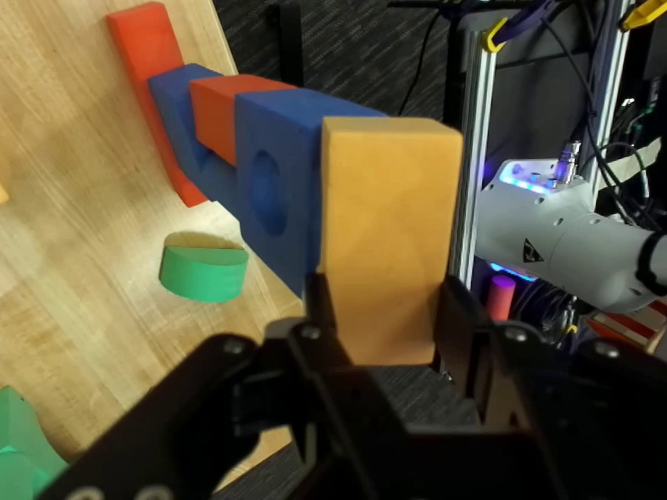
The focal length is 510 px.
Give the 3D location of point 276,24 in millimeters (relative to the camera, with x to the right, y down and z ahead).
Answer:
(-160, -625, 1403)

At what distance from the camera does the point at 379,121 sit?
0.17 meters

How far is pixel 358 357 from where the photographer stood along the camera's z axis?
0.18 m

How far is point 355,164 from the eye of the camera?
0.16 meters

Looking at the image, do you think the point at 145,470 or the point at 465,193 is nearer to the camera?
the point at 145,470

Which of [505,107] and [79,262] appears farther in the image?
[505,107]

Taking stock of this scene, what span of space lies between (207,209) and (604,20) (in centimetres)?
65.3

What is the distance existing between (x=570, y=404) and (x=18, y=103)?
400 millimetres

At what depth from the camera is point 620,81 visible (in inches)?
33.68

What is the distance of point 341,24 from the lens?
1.52m

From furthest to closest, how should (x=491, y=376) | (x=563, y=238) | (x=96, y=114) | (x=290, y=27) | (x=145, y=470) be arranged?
(x=290, y=27) → (x=563, y=238) → (x=96, y=114) → (x=491, y=376) → (x=145, y=470)

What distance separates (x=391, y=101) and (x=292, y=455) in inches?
61.17

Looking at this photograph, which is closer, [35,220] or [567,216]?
[35,220]

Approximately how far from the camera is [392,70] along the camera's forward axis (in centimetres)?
168.0

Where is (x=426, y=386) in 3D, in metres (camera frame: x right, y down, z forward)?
(0.475, 0.703, 2.668)

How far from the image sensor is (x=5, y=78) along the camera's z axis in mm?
345

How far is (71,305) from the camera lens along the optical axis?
435mm

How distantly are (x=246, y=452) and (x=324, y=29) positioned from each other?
1.55m

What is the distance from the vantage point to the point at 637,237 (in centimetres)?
65.4

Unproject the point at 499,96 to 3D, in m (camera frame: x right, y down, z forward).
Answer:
(0.232, -0.216, 0.737)

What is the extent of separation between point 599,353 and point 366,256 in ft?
0.24

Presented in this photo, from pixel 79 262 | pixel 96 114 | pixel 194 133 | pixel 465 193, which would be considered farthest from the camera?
pixel 465 193

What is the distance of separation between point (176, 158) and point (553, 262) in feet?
1.79
